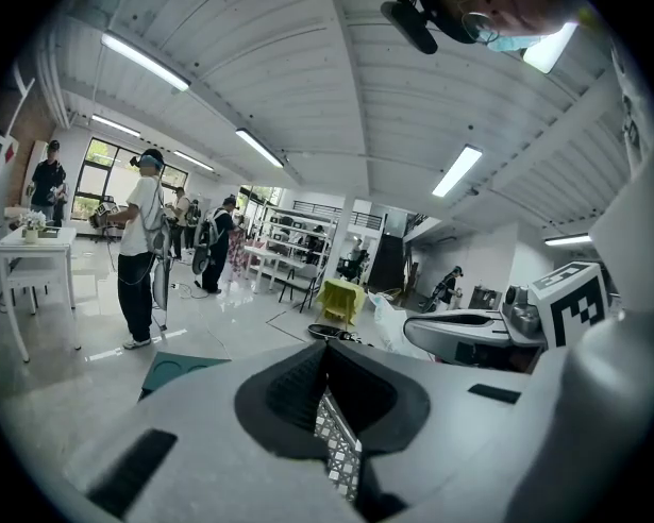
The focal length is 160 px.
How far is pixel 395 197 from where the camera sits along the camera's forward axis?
11.772ft

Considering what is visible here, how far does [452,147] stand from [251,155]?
13.088ft

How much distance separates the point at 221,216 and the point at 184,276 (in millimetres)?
1427

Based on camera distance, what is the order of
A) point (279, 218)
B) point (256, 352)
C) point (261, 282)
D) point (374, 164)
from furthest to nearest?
point (279, 218) → point (261, 282) → point (374, 164) → point (256, 352)

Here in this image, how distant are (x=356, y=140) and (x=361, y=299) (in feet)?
8.018

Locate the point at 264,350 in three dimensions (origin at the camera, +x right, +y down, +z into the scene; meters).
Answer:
(-0.638, 0.909, 1.453)

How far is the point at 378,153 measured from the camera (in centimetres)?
227.6

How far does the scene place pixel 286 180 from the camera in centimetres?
433.0

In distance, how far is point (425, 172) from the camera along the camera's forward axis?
2306mm

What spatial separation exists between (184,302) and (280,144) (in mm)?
3144

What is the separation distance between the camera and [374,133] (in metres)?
1.836

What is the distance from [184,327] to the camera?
4.139 ft

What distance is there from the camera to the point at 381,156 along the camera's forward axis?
233.2cm

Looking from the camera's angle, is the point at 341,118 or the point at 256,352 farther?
the point at 341,118

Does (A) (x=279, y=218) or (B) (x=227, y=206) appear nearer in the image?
(B) (x=227, y=206)

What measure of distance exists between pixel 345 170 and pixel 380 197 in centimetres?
111.4

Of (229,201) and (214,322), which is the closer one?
(214,322)

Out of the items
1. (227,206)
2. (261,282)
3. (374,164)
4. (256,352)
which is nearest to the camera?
(256,352)

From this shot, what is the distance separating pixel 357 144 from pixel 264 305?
118.49 inches

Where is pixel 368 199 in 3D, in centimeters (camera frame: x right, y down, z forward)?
(102.5, -153.9, 375.3)

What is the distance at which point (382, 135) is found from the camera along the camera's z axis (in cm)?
183.0

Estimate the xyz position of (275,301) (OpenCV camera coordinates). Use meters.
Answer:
(-0.913, 0.716, 2.751)

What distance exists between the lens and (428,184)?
261.7 centimetres
